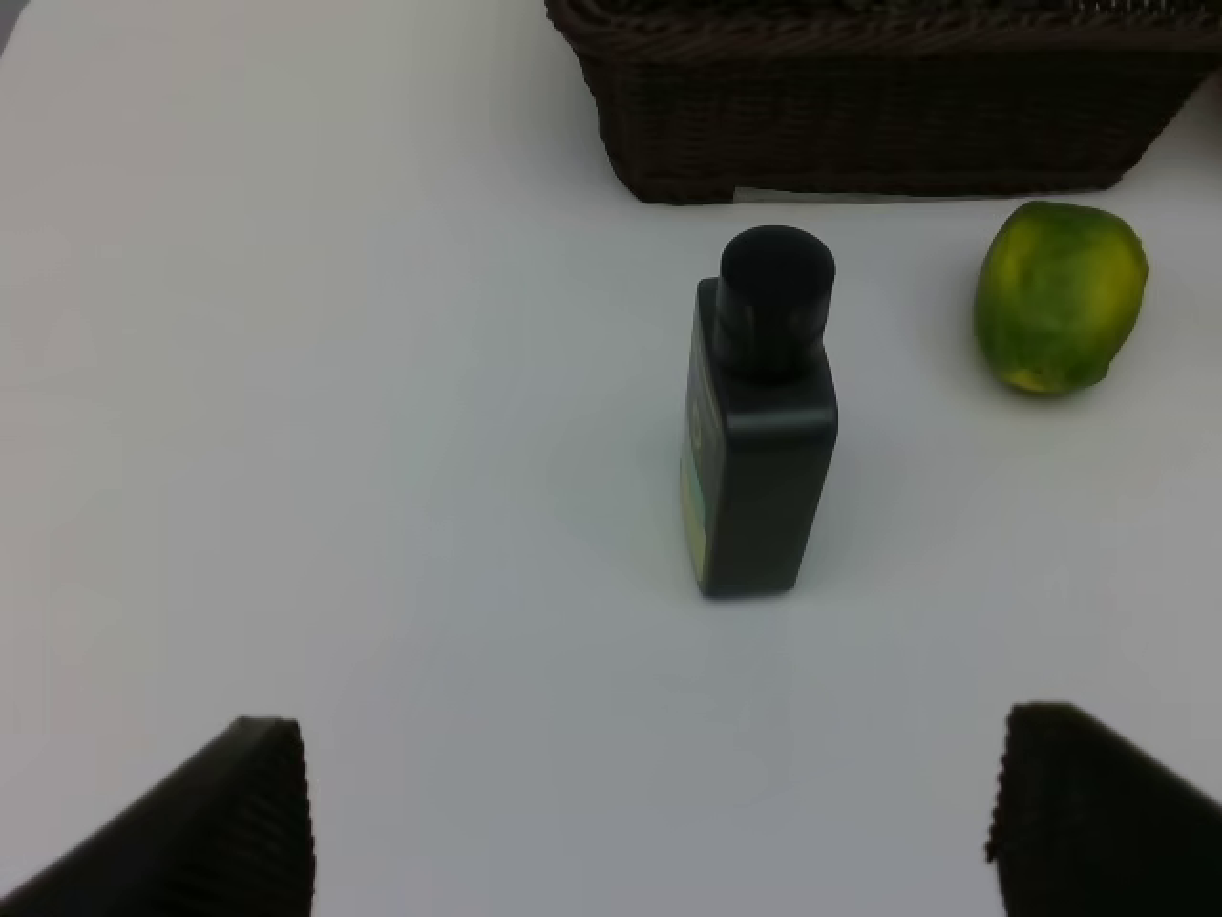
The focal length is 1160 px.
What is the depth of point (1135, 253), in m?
0.444
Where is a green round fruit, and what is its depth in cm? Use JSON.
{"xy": [1060, 298], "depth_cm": 43.4}
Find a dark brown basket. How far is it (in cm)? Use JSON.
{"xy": [879, 98], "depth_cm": 47.4}
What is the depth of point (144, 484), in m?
0.438
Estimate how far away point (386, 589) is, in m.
0.413
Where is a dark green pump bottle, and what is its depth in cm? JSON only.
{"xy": [758, 426], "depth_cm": 33.4}
